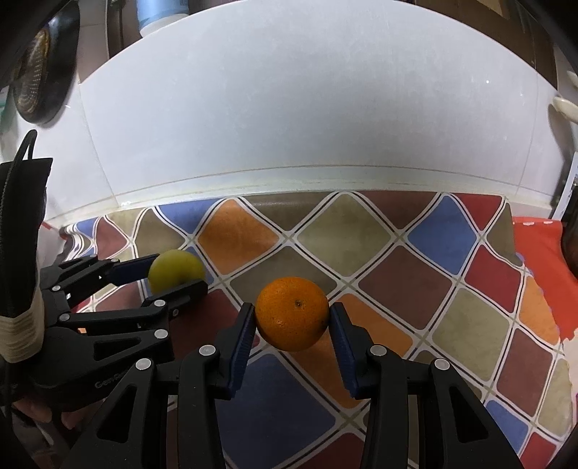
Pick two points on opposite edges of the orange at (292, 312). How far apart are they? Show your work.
Real span ~ 3.9 cm
Edge pixels: (292, 277), (292, 351)
Span in pixels = 351 - 277 = 74 px
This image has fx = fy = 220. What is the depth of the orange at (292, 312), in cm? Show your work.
Depth = focal length * real span / span in pixels = 220 * 3.9 / 74 = 11.6 cm
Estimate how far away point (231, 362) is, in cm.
7.3
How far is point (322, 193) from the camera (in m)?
0.194
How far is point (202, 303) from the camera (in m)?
0.170
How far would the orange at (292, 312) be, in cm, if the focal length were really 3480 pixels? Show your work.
Depth = focal length * real span / span in pixels = 3480 * 3.9 / 74 = 183.4 cm
